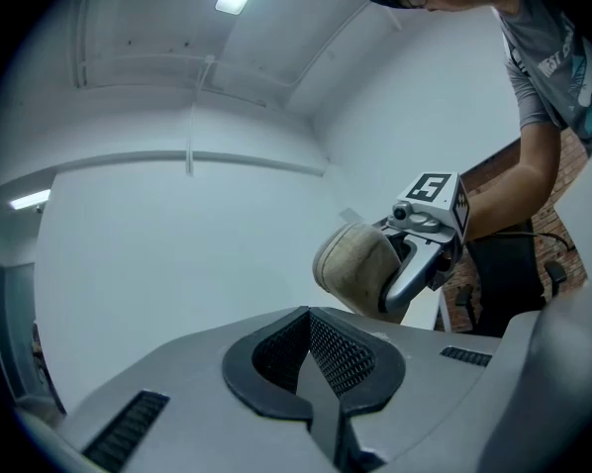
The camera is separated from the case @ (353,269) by 108 mm.
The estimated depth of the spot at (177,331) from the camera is 558 mm.
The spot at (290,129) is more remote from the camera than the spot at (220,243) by 818 mm.
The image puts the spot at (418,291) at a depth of 125 mm.
